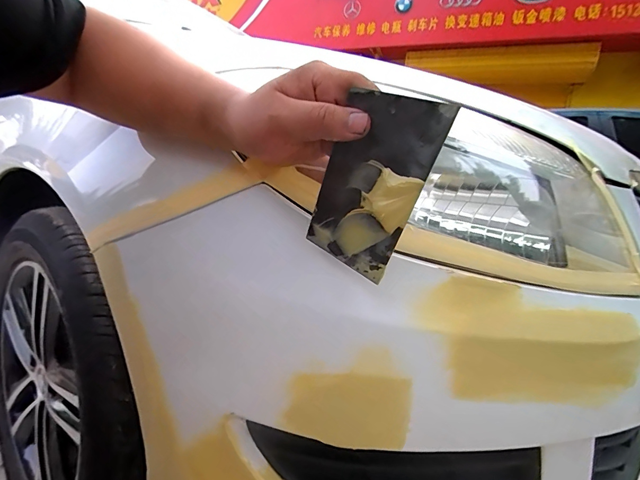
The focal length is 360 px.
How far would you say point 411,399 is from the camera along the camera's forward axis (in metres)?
0.319

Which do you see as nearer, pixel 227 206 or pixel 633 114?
pixel 227 206

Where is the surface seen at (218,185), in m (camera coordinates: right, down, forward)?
(-0.106, -0.057, 0.370)

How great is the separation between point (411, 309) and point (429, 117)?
0.165 meters

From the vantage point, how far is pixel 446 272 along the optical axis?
0.327 m

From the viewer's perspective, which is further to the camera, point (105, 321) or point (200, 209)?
point (105, 321)

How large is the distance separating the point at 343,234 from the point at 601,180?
1.075ft

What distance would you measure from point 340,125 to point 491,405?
11.74 inches

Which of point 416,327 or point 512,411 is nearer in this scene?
point 416,327

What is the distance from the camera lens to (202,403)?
351 mm

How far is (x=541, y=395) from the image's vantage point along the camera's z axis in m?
0.355

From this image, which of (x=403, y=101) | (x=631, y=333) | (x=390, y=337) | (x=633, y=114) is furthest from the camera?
(x=633, y=114)

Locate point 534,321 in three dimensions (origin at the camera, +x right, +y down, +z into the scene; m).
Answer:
(0.207, 0.079, 0.342)

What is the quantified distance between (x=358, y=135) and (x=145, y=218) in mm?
280

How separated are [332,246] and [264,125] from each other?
110 millimetres

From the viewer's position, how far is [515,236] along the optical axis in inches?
16.09

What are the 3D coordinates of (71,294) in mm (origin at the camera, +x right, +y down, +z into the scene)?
(-324, 71, 463)

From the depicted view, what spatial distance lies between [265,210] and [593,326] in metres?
0.357

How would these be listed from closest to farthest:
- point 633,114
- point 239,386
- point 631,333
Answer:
point 239,386 → point 631,333 → point 633,114

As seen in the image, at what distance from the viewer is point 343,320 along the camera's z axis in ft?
1.048

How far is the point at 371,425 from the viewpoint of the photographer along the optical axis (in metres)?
0.324

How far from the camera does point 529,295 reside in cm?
35.0

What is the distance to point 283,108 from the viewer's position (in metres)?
0.242
